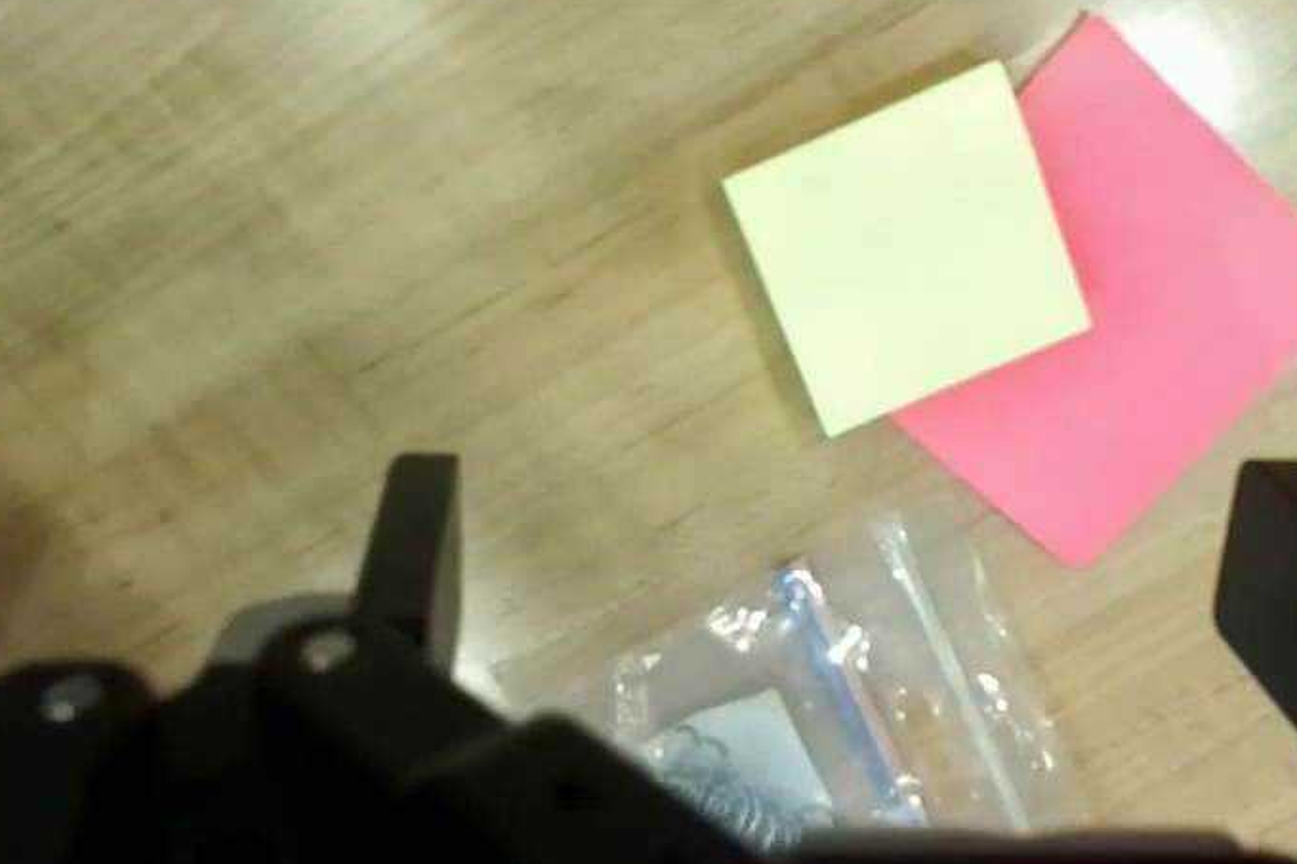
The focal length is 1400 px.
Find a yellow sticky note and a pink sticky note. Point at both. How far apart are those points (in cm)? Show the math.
Yellow sticky note: at (897, 218), depth ≈ 24.6 cm
Pink sticky note: at (1219, 285), depth ≈ 26.0 cm
Offset across the image ≈ 6.4 cm
Depth offset = 26.0 - 24.6 = 1.4 cm
Total distance = sqrt(offset across the image^2 + depth offset^2) = sqrt(6.4^2 + 1.4^2) = 6.6 cm
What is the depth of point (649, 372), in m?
0.26
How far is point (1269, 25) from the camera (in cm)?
24.7
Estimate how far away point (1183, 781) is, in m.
0.30
